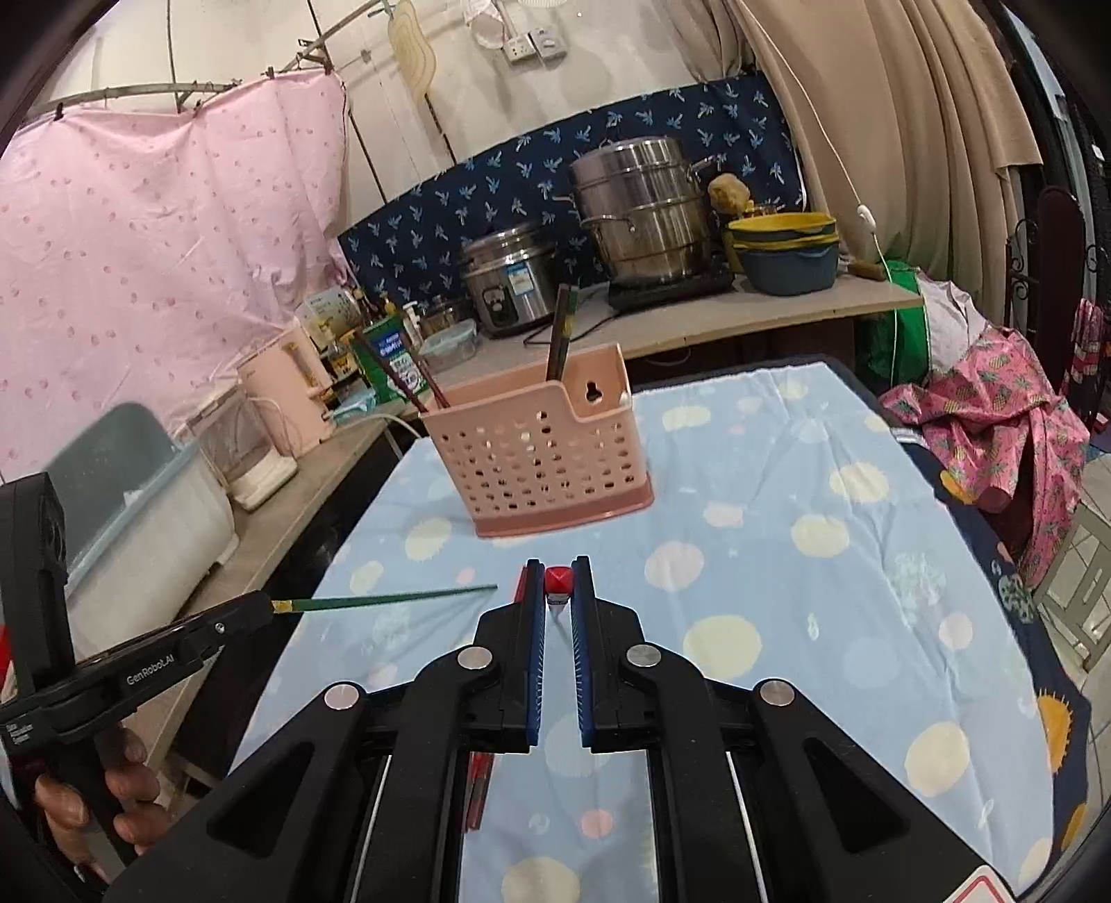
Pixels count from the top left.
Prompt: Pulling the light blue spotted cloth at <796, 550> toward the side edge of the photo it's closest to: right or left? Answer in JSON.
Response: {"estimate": "right"}

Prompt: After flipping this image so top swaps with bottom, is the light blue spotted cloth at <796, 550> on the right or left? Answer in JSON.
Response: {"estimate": "right"}

